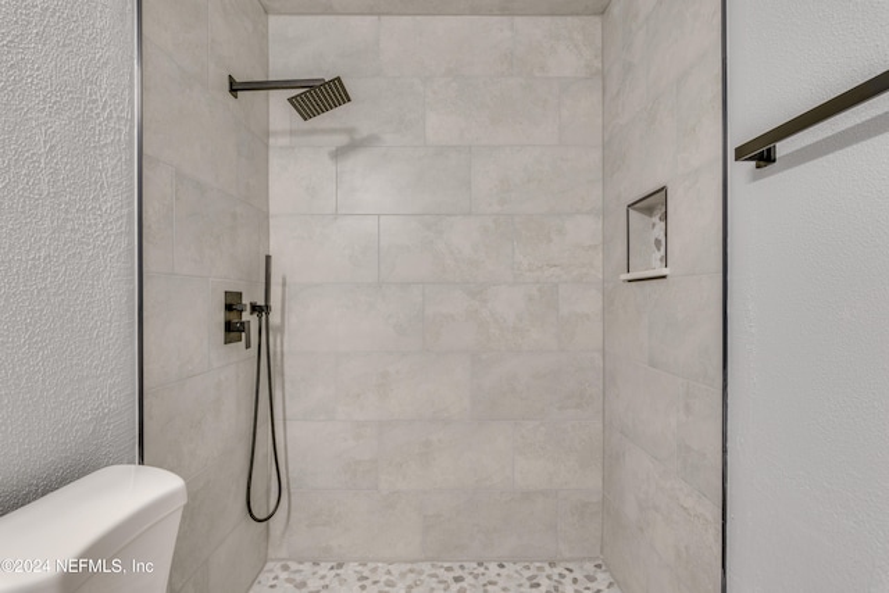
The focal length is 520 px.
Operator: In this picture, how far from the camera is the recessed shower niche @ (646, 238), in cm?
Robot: Approx. 202.4 cm
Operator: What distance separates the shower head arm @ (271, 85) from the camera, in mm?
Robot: Approx. 1960 mm
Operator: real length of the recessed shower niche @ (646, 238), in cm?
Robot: Approx. 34.1 cm
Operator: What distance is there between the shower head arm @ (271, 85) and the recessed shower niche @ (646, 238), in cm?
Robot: Approx. 154.3 cm
